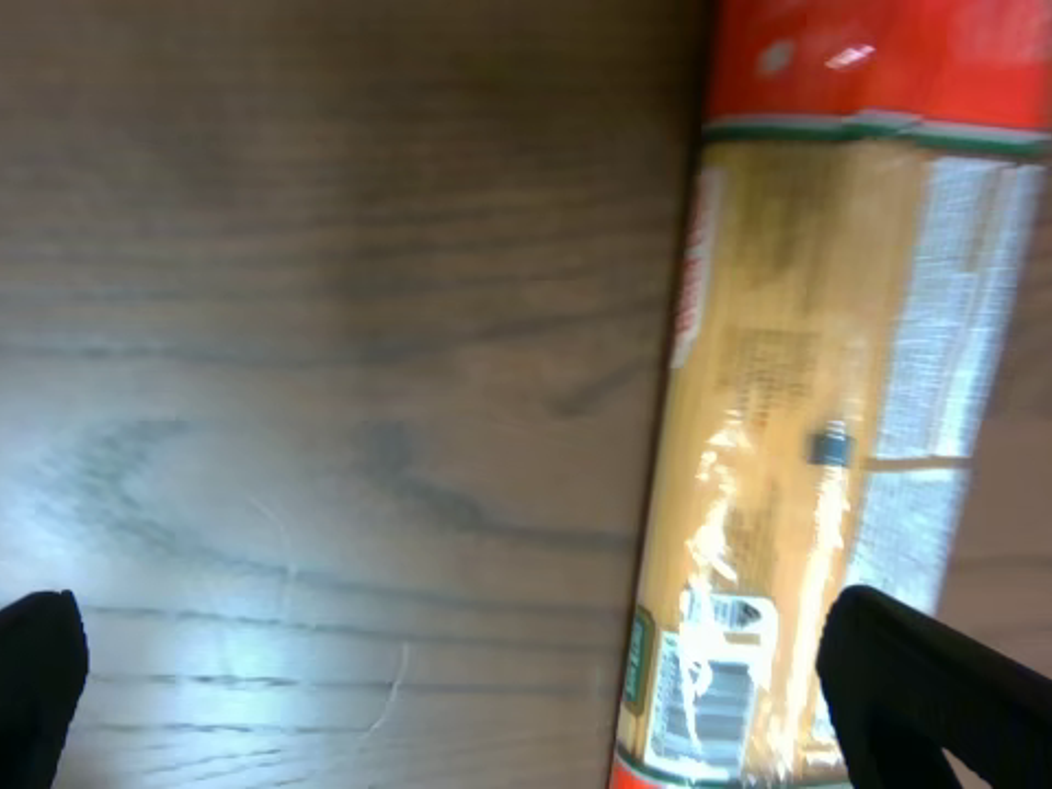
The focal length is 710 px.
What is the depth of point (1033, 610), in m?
0.244
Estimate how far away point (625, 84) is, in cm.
18.2
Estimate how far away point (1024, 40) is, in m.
0.159
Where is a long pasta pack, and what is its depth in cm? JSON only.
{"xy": [882, 99], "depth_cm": 16.0}
